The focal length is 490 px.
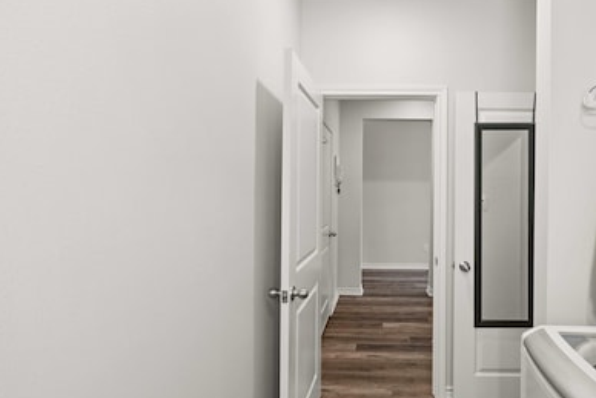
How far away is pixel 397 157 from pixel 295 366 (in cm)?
504

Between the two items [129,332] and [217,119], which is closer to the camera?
[129,332]

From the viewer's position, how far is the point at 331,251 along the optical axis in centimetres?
509

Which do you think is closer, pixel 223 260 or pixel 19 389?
pixel 19 389

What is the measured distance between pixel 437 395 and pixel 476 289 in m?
0.70

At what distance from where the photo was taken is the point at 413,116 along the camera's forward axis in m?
5.68

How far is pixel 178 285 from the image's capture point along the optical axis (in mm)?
1284

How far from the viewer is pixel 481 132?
2.78 meters

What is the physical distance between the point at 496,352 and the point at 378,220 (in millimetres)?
4220

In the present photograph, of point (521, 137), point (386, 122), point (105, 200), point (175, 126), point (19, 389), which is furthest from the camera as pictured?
point (386, 122)

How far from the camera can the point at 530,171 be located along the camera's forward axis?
2771 millimetres

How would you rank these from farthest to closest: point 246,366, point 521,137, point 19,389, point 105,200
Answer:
point 521,137 > point 246,366 > point 105,200 > point 19,389

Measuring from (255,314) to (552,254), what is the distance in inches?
45.8

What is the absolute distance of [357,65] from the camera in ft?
9.76

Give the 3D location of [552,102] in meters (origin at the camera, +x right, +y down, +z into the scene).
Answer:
(0.86, -0.33, 1.54)

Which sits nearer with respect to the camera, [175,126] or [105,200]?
[105,200]

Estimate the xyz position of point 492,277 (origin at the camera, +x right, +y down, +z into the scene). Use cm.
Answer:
(118, 48, 288)

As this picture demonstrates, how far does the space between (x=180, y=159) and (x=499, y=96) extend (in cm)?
215

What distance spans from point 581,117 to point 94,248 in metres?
1.48

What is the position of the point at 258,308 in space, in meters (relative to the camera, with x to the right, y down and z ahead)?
(-0.15, 0.44, 2.14)

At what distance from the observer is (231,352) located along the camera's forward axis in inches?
68.6

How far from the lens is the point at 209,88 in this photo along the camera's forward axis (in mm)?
1444

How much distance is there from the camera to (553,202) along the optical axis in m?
1.56
